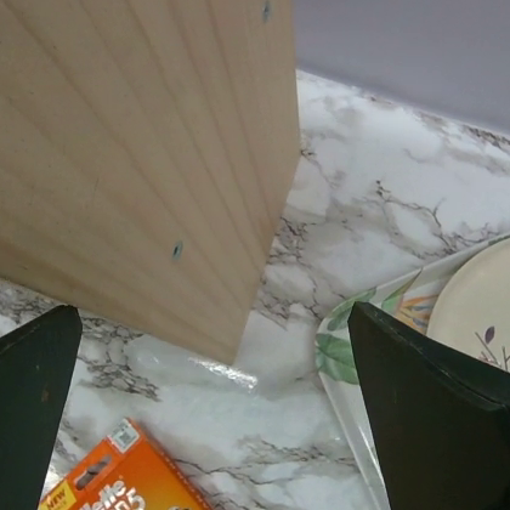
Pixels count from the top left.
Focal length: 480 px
1. Will moving the gripper forward by 10 centimeters undershoot the floral tray at (x=407, y=298) at the fingertips? Write 1 for yes and 0 for no.
1
2. In the photo, does the orange pack at (x=126, y=493) lie right or left of the floral tray at (x=407, y=298)?
left
3. Going by the picture alone, is the floral tray at (x=407, y=298) up or down from the orange pack at (x=126, y=493)? One word.
up
